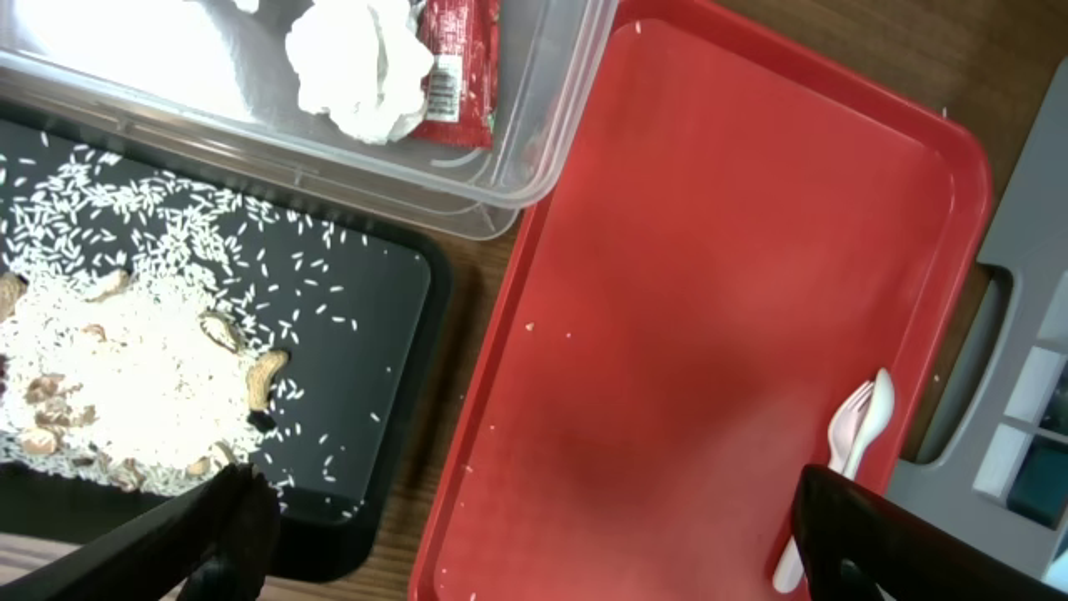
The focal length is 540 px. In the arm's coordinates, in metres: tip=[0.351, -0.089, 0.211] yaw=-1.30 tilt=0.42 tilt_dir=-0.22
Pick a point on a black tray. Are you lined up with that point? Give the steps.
Black tray: pixel (361, 378)
Where the gripper would land: (453, 327)
Error right in the image ≈ -0.051 m
Error up in the image ≈ -0.027 m
Image right, in the arm's axes = (cos(yaw), sin(yaw)) = (cos(-1.30), sin(-1.30)) = (0.267, -0.964)
Image up, in the arm's axes = (-sin(yaw), cos(yaw)) = (0.964, 0.267)
Move = error right * image right + error up * image up = -0.051 * (0.267, -0.964) + (-0.027) * (0.964, 0.267) = (-0.040, 0.042) m
Target = tip + move = (0.351, -0.089) + (-0.040, 0.042) = (0.311, -0.047) m
Length of the move = sqrt((-0.040)^2 + 0.042^2) = 0.058 m
Lined up (within 0.02 m)? 0.058 >= 0.02, so no
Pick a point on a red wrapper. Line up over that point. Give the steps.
Red wrapper: pixel (458, 32)
Where the gripper would land: (453, 327)
Error right in the image ≈ 0.003 m
Error up in the image ≈ 0.155 m
Image right, in the arm's axes = (cos(yaw), sin(yaw)) = (cos(-1.30), sin(-1.30)) = (0.267, -0.964)
Image up, in the arm's axes = (-sin(yaw), cos(yaw)) = (0.964, 0.267)
Move = error right * image right + error up * image up = 0.003 * (0.267, -0.964) + 0.155 * (0.964, 0.267) = (0.150, 0.038) m
Target = tip + move = (0.351, -0.089) + (0.150, 0.038) = (0.501, -0.051) m
Length of the move = sqrt(0.150^2 + 0.038^2) = 0.155 m
Lined up already (within 0.02 m)? 0.155 >= 0.02, so no
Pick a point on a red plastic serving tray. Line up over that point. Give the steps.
Red plastic serving tray: pixel (751, 239)
Where the gripper would land: (453, 327)
Error right in the image ≈ 0.189 m
Error up in the image ≈ 0.052 m
Image right, in the arm's axes = (cos(yaw), sin(yaw)) = (cos(-1.30), sin(-1.30)) = (0.267, -0.964)
Image up, in the arm's axes = (-sin(yaw), cos(yaw)) = (0.964, 0.267)
Move = error right * image right + error up * image up = 0.189 * (0.267, -0.964) + 0.052 * (0.964, 0.267) = (0.101, -0.168) m
Target = tip + move = (0.351, -0.089) + (0.101, -0.168) = (0.452, -0.257) m
Length of the move = sqrt(0.101^2 + (-0.168)^2) = 0.196 m
Lined up already (within 0.02 m)? 0.196 >= 0.02, so no
